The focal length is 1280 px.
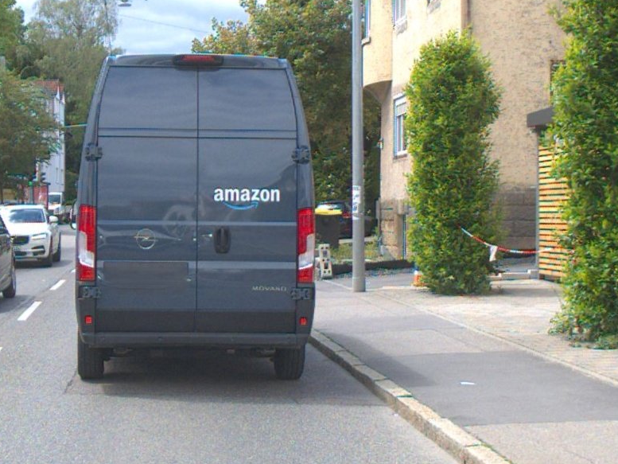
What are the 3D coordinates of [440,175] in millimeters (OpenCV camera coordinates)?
(1947, -813, 19527)

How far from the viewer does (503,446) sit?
7.98 metres

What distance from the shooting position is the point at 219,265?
34.3ft

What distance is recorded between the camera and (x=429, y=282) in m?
20.0

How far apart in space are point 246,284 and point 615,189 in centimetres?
432

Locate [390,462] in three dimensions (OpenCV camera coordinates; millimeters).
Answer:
(493, 1354, 8070)

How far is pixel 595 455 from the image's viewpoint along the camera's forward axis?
767 centimetres

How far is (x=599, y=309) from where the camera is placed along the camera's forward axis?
13.0 m

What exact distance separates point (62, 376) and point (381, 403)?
10.1ft

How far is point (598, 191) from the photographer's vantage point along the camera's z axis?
13148 mm

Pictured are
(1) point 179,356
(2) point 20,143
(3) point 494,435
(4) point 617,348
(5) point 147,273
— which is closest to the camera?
(3) point 494,435

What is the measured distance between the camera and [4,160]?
6096 cm

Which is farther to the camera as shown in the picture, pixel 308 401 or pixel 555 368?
pixel 555 368

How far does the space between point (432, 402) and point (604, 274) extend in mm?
3746

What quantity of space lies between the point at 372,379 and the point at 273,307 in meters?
1.34

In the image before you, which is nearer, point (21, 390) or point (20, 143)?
point (21, 390)

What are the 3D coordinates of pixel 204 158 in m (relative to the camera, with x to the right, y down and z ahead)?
(-0.86, -0.57, 10.42)

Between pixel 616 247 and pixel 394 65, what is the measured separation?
2100 centimetres

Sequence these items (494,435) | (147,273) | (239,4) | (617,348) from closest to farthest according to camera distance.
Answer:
(494,435)
(147,273)
(617,348)
(239,4)

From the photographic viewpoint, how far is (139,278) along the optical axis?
1044 cm

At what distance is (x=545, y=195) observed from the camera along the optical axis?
22.1m

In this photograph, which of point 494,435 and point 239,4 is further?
point 239,4

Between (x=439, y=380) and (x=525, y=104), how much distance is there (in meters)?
17.1
